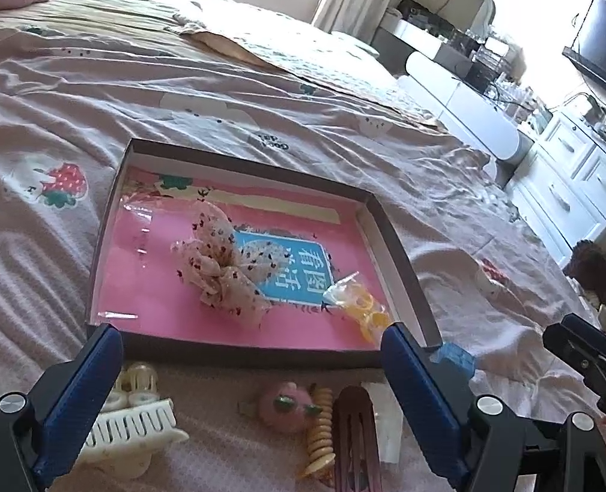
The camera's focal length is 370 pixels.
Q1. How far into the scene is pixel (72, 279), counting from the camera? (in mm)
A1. About 242mm.

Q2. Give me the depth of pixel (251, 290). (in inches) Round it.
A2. About 11in.

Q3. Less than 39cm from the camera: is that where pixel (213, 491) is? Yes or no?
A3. Yes.

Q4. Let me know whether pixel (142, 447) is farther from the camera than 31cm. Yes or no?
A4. No.

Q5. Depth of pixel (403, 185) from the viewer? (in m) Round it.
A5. About 0.61m.

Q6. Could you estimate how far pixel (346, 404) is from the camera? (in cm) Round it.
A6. About 26cm.

